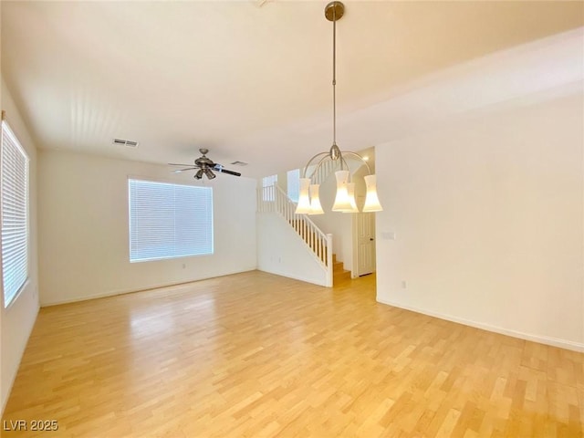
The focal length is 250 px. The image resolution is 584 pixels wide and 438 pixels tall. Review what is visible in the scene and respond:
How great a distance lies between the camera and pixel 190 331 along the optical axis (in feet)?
11.1

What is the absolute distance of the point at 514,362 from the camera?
259cm

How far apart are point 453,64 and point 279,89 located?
5.17 ft

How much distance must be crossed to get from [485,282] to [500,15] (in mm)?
3033

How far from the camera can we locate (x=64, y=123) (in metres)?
3.26

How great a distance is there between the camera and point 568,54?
2.07 meters

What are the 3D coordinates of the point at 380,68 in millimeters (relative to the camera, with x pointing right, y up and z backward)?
(791, 1334, -2209)

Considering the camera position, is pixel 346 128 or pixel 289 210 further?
pixel 289 210

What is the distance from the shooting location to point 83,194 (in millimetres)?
4711

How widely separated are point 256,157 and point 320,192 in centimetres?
252

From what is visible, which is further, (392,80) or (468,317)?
(468,317)

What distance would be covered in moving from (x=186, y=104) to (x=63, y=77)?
1.04m

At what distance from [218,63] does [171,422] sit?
286cm

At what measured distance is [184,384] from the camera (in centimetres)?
229

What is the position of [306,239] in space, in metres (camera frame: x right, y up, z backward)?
(0.35, -0.50, -6.10)

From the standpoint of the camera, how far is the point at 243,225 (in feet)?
23.4

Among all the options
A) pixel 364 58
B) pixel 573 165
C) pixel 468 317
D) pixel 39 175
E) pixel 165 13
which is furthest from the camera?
pixel 39 175

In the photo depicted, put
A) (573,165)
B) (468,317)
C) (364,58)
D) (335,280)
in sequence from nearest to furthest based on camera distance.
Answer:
(364,58)
(573,165)
(468,317)
(335,280)

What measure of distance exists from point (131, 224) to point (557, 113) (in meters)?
6.98

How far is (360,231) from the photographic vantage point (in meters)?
6.63

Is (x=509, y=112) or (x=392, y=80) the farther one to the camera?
(x=509, y=112)

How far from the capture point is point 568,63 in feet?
7.21

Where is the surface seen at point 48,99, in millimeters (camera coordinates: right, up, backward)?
(-2563, 1265, -2619)
